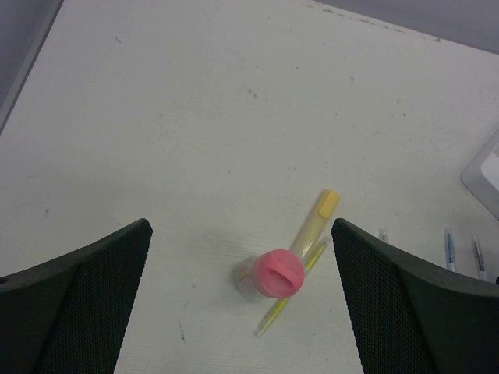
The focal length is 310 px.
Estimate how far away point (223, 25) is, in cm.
49.2
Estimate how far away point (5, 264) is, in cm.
32.4
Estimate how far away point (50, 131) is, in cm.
38.0
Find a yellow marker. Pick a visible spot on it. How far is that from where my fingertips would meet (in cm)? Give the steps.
Where the fingertips would meet: at (237, 239), depth ~ 14.8 cm
Yellow marker: at (313, 227), depth ~ 40.5 cm
Ahead = object depth - fingertip depth = 40.5 - 14.8 = 25.7 cm
Right of the fingertips ~ 8.6 cm
Down from the fingertips ~ 2.7 cm
Straight-line distance = sqrt(ahead**2 + right**2 + down**2) = sqrt(25.7**2 + 8.6**2 + 2.7**2) = 27.2 cm
